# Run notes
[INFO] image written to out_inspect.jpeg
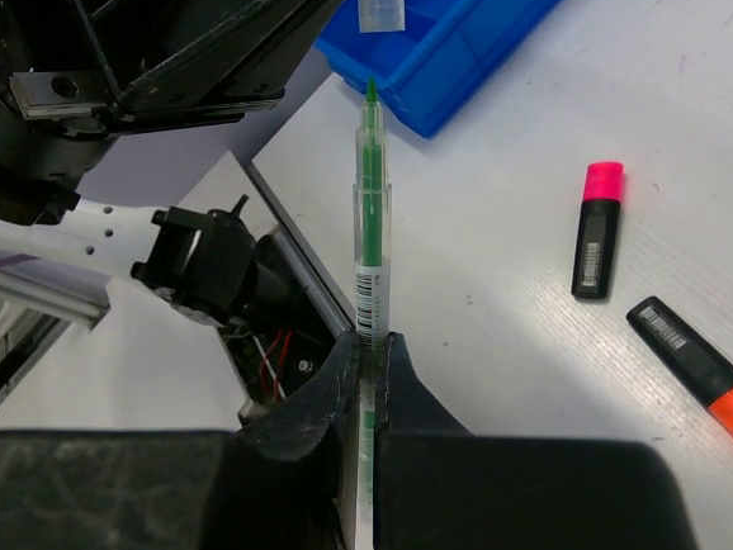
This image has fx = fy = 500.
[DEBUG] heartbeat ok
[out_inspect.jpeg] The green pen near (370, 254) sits 13.0 cm from the camera.
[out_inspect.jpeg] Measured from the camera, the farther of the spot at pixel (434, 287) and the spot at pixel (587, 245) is the spot at pixel (434, 287).
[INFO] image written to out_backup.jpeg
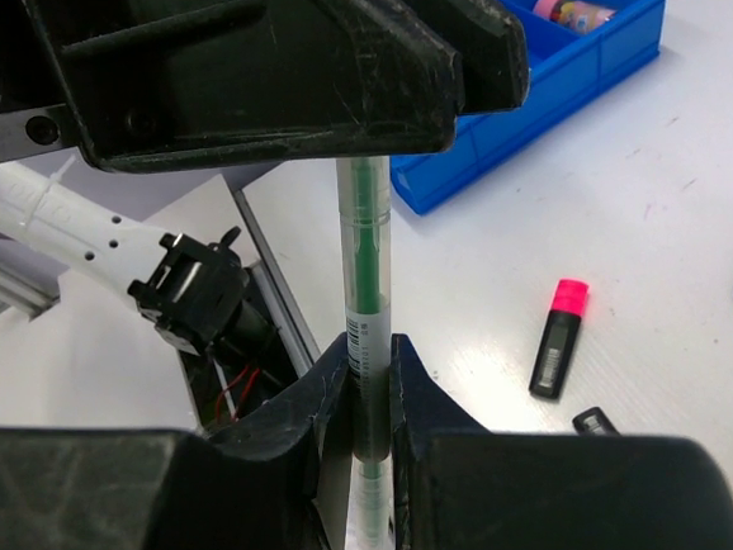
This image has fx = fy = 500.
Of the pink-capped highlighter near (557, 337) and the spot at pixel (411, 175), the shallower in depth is the pink-capped highlighter near (557, 337).
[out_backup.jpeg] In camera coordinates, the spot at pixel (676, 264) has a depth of 41.0 cm.
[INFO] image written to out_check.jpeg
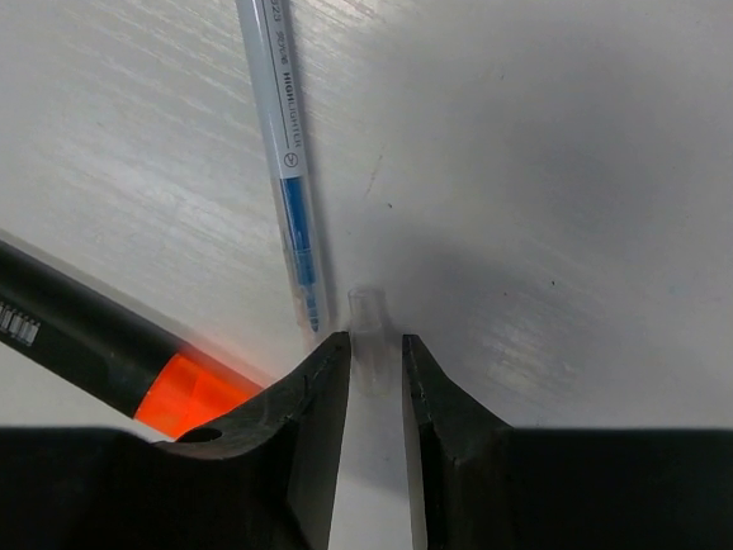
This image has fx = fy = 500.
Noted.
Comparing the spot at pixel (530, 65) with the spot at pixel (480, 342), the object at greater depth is the spot at pixel (480, 342).
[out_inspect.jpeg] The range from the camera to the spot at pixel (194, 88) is 13.6 cm.
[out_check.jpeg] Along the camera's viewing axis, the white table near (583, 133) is 12.2 cm out.
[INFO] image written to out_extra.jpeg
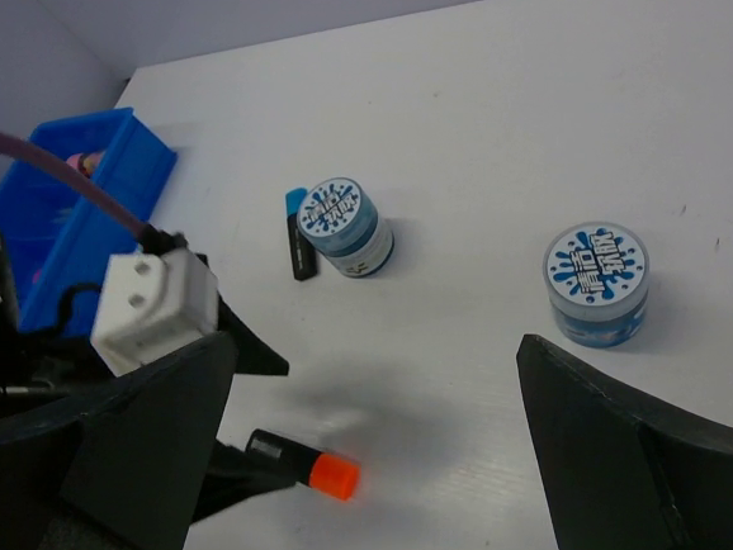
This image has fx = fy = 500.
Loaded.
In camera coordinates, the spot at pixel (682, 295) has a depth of 33.8 cm.
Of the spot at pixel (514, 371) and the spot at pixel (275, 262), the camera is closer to the spot at pixel (514, 371).
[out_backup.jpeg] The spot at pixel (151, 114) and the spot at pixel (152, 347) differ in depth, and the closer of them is the spot at pixel (151, 114).
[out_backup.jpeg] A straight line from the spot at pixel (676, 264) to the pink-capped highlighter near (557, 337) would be 12.6 cm long.
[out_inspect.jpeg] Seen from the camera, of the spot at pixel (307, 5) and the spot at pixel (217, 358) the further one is the spot at pixel (217, 358).
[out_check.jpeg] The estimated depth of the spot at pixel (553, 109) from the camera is 12.0 cm.
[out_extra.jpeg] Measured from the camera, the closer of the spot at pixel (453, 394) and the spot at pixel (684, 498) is the spot at pixel (684, 498).
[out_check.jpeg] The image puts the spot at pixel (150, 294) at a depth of 15.3 cm.
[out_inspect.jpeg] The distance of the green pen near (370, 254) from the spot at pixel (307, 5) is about 6.1 cm.
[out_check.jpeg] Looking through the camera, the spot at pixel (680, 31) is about 11.1 cm away.
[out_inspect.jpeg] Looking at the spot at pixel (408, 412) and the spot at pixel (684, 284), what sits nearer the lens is the spot at pixel (408, 412).
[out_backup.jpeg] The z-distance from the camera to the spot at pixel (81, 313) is 65.5 cm.
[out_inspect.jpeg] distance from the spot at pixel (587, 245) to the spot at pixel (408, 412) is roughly 30.3 cm
